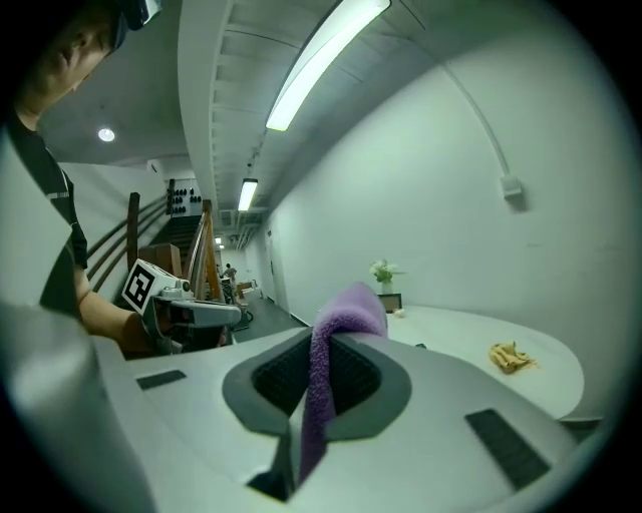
[request] Which is closer: the surface at (385,203), the cloth near (349,308)? Return JSON.
[reply] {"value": "cloth near (349,308)"}
[request] Which is closer: the surface at (456,243), the surface at (283,184)? Return JSON.
[reply] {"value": "surface at (456,243)"}
[request] Which is closer: the surface at (446,316), the surface at (316,272)? Return JSON.
[reply] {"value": "surface at (446,316)"}
[request] Which is closer: the surface at (448,285), the surface at (340,338)? Return JSON.
[reply] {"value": "surface at (340,338)"}
